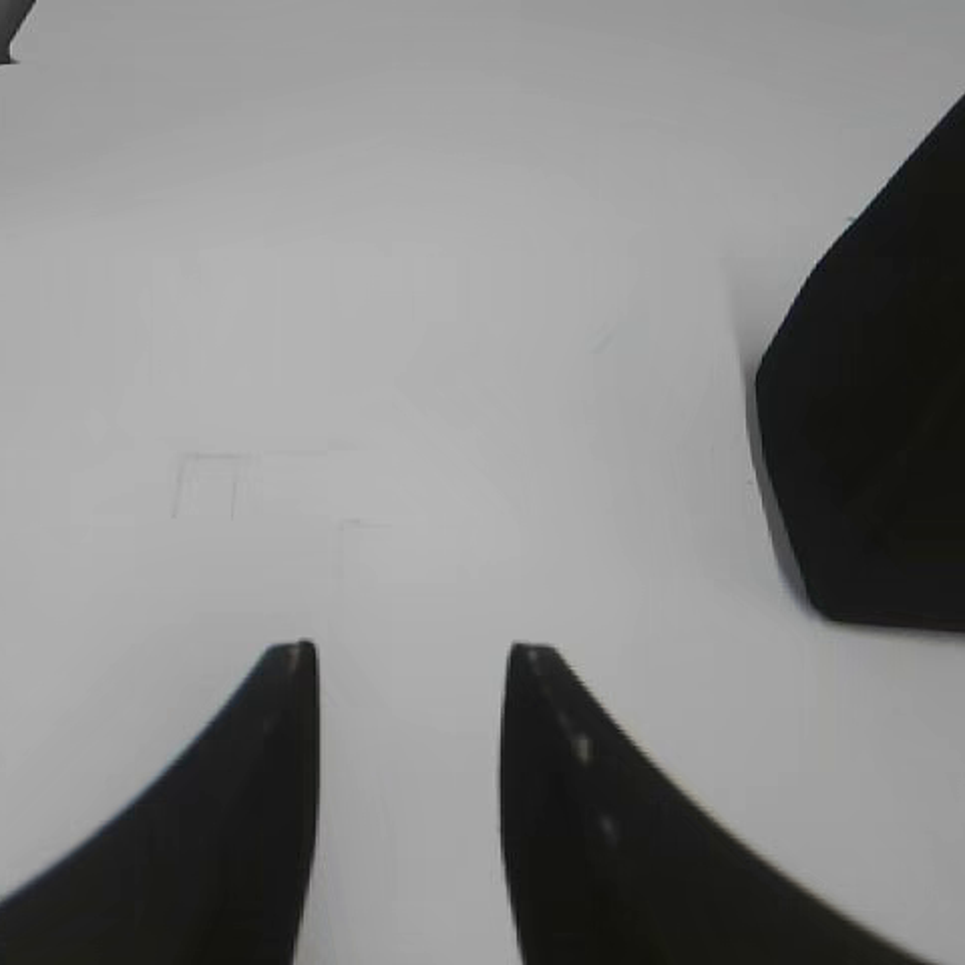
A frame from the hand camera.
### How far apart sideways are the gripper tips and the small boxy black fabric bag at pixel <905, 445>, and in what direction (centimetres)? Reply in plain English.
17.9 cm to the right to line up with the small boxy black fabric bag at pixel <905, 445>.

### What is the projected distance from the fingertips to the small boxy black fabric bag at pixel <905, 445> along the approach direction (centimetres)? Tell me briefly.
That'd be 23.6 cm.

